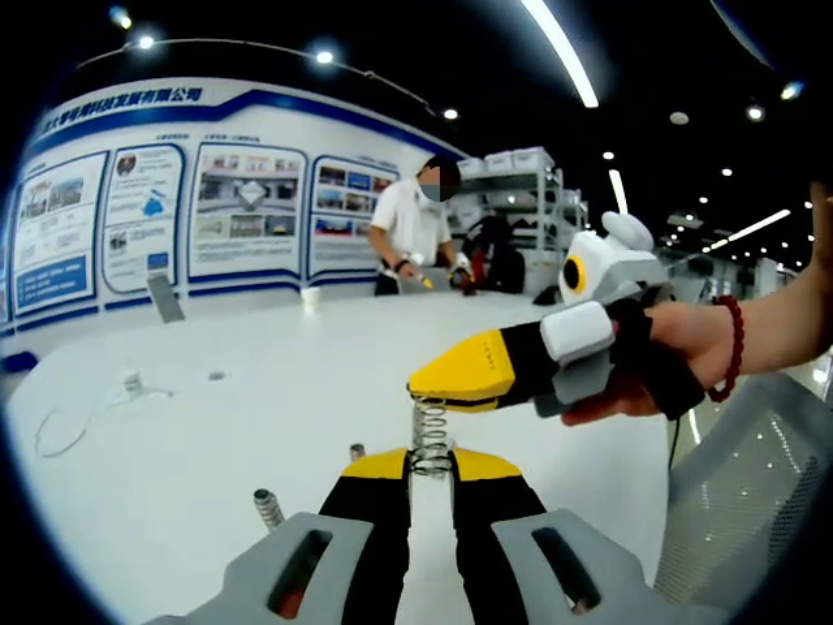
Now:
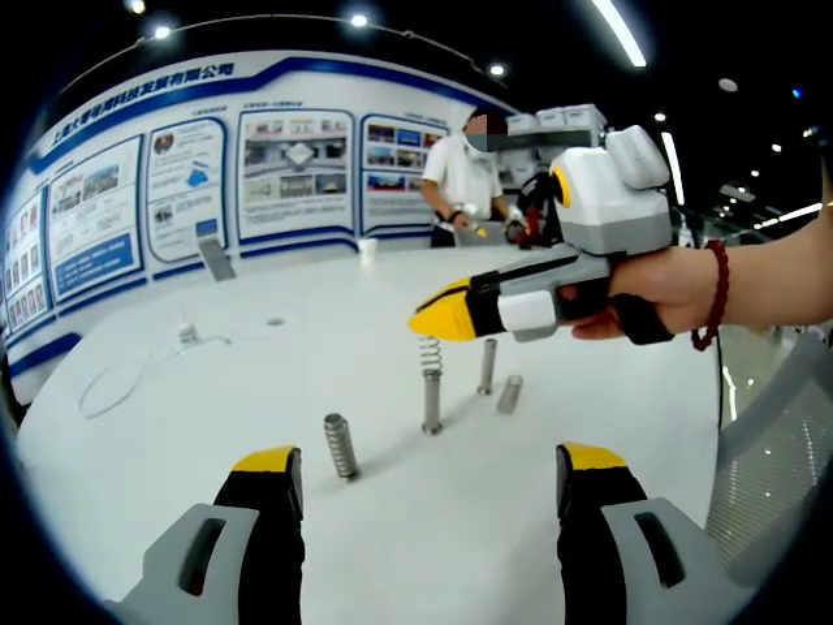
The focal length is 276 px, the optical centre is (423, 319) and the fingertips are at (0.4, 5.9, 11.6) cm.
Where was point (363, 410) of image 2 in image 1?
[297, 479]
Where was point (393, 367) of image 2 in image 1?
[328, 434]
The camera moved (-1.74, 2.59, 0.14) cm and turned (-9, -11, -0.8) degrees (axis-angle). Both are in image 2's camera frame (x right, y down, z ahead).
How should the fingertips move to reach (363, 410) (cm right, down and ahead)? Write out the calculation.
Same point in image 1: (297, 479)
Lens distortion: too large to triangulate
Depth by eye ≈ 24.5 cm
Right of the camera ≈ -5.6 cm
Down from the camera ≈ 8.6 cm
From the fingertips = (right, down, depth) − fingertips = (-5.6, 8.6, 24.5) − (0.4, 5.9, 11.6) = (-6.0, 2.7, 12.9) cm
Would closing now pinch that exact spot? no
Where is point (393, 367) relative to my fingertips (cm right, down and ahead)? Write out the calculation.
Same point in image 1: (328, 434)
Lens distortion: too large to triangulate
Depth by eye ≈ 31.7 cm
Right of the camera ≈ -3.5 cm
Down from the camera ≈ 5.7 cm
From the fingertips = (right, down, depth) − fingertips = (-3.5, 5.7, 31.7) − (0.4, 5.9, 11.6) = (-3.9, -0.2, 20.1) cm
Would closing now pinch that exact spot? no
